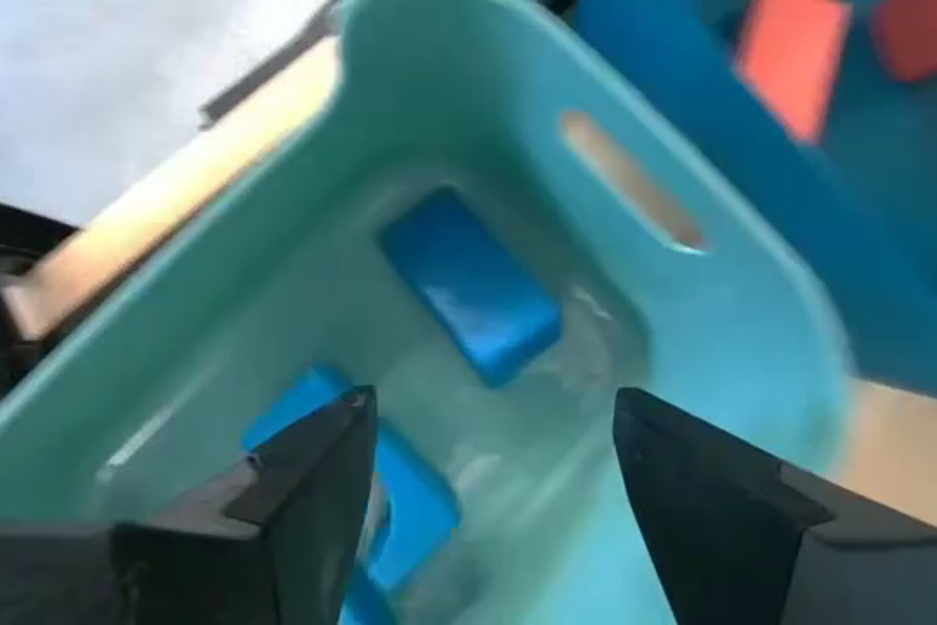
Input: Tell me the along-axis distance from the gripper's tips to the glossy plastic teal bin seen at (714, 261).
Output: 36 millimetres forward.
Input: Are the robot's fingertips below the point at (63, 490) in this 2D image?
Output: No.
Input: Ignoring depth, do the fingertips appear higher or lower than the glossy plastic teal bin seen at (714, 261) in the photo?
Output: In the photo, the fingertips appear lower than the glossy plastic teal bin seen at (714, 261).
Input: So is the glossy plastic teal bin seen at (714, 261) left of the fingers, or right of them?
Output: Hmm, right.
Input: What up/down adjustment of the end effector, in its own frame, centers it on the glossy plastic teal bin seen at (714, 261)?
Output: It's 22 millimetres up.
